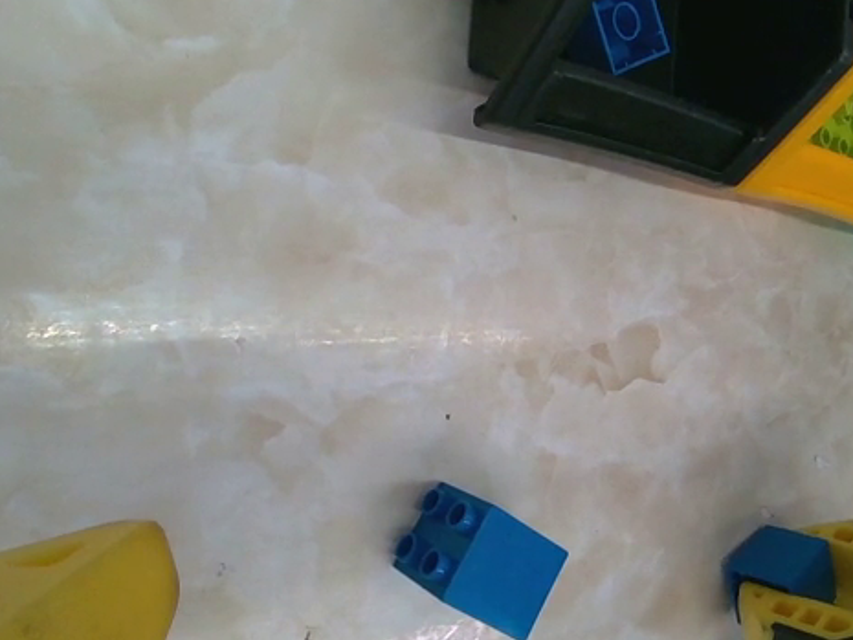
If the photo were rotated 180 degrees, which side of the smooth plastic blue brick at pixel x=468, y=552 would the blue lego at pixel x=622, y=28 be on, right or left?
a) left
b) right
a)
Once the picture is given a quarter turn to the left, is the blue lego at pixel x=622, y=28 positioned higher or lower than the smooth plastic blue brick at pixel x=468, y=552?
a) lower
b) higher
b)
